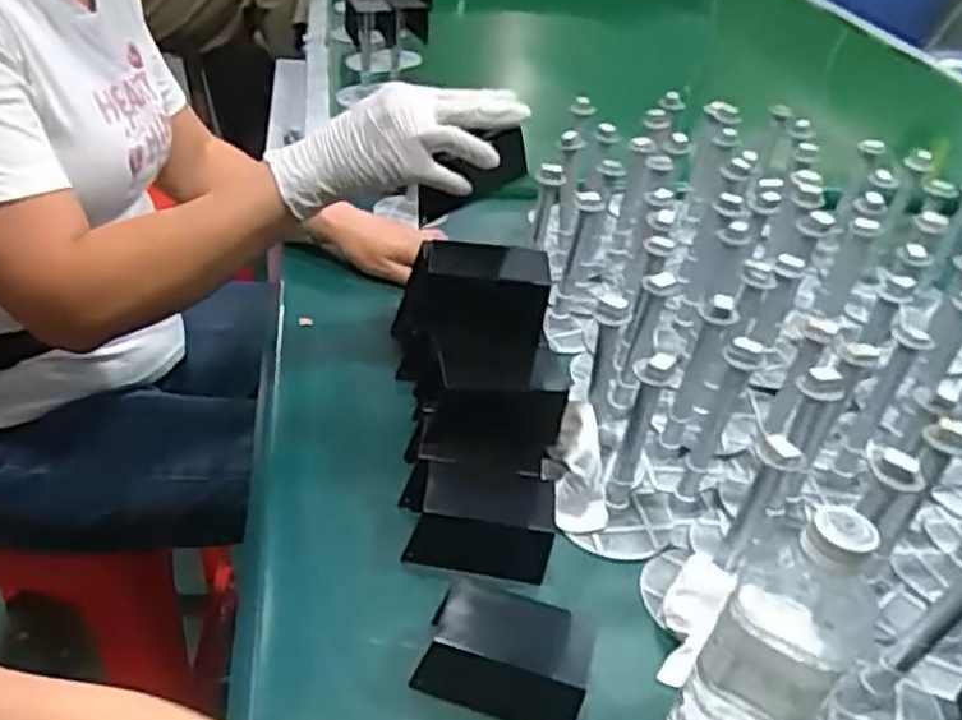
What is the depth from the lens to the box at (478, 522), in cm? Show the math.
Edge pixels: (419, 511), (555, 534)
Actual size across the view ≈ 10.2 cm
Size in pixels = √((555 - 419)² + (534 - 511)²) = 138 px
Focal length ≈ 840 px
Distance from the camera = focal length × actual size / size in pixels = 840 × 10.2 / 138 = 62.1 cm
